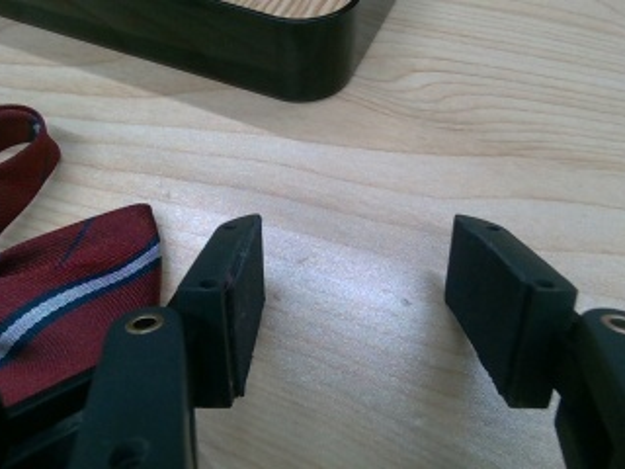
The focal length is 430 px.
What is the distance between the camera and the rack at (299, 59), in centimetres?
12.7 centimetres
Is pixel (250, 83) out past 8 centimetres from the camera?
Yep
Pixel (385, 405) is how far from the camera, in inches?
3.8 inches
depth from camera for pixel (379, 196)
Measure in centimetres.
12.4 centimetres
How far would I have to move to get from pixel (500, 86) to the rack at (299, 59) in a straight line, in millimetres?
73 millimetres
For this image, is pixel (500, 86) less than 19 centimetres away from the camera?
Yep
